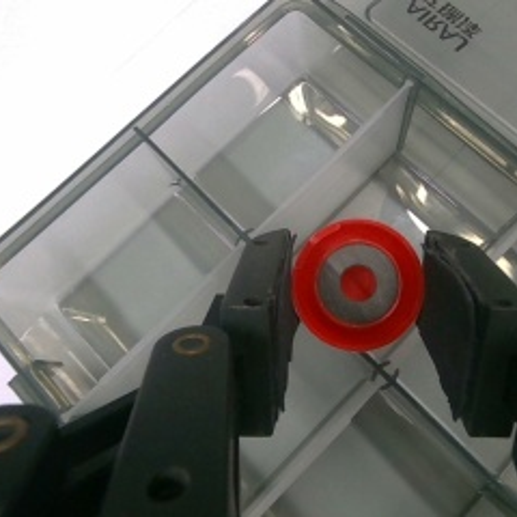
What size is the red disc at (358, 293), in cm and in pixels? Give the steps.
Real span ~ 2.5 cm
Edges: (358, 220), (358, 350)
Span in the image = 350 - 220 = 130 px
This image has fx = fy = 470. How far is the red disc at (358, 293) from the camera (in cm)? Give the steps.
Depth = focal length * real span / span in the image = 470 * 2.5 / 130 = 9.0 cm
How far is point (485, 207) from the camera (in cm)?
16.2
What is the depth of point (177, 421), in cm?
5.5
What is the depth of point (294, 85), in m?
0.18
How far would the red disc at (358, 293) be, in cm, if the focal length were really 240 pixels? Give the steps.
Depth = focal length * real span / span in the image = 240 * 2.5 / 130 = 4.6 cm
